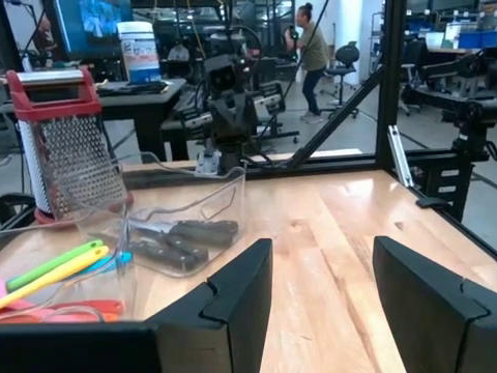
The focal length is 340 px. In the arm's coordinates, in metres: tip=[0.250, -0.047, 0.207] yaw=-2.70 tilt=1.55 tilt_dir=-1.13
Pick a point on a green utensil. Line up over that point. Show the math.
Green utensil: pixel (23, 280)
Where the gripper would land: below the image
Offset right in the image ≈ -0.324 m
Offset up in the image ≈ 0.225 m
Image right, in the arm's axes = (cos(yaw), sin(yaw)) = (cos(-2.70), sin(-2.70)) = (-0.904, -0.427)
Image up, in the arm's axes = (-sin(yaw), cos(yaw)) = (0.427, -0.904)
Move = offset right * image right + offset up * image up = -0.324 * (-0.904, -0.427) + 0.225 * (0.427, -0.904) = (0.389, -0.065) m
Target = tip + move = (0.250, -0.047) + (0.389, -0.065) = (0.639, -0.112) m
Length of the move = sqrt(0.389^2 + (-0.065)^2) = 0.394 m
Lined up already (within 0.02 m)? 0.394 >= 0.02, so no
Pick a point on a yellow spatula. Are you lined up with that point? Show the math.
Yellow spatula: pixel (85, 259)
Where the gripper would land: below the image
Offset right in the image ≈ -0.236 m
Offset up in the image ≈ 0.213 m
Image right, in the arm's axes = (cos(yaw), sin(yaw)) = (cos(-2.70), sin(-2.70)) = (-0.904, -0.427)
Image up, in the arm's axes = (-sin(yaw), cos(yaw)) = (0.427, -0.904)
Move = offset right * image right + offset up * image up = -0.236 * (-0.904, -0.427) + 0.213 * (0.427, -0.904) = (0.304, -0.092) m
Target = tip + move = (0.250, -0.047) + (0.304, -0.092) = (0.554, -0.139) m
Length of the move = sqrt(0.304^2 + (-0.092)^2) = 0.318 m
Lined up (within 0.02 m)? 0.318 >= 0.02, so no
